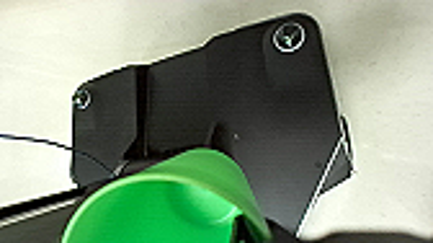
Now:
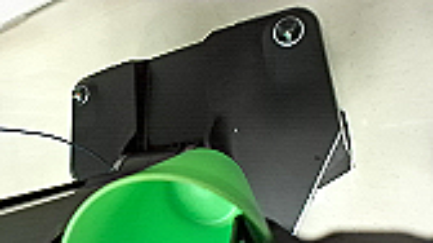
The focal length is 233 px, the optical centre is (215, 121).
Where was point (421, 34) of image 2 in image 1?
out of view
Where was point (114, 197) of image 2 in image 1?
on the gripper
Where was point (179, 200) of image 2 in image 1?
moved
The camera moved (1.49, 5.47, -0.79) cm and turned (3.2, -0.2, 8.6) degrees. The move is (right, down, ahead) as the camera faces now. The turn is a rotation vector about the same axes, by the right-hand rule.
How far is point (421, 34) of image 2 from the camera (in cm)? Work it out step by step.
In image 1: out of view, so can't triangulate
Depth by eye ≈ 57.6 cm
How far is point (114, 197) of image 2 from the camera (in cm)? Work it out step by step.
In image 1: it moves with the camera, so can't triangulate
Depth by eye ≈ 12.7 cm
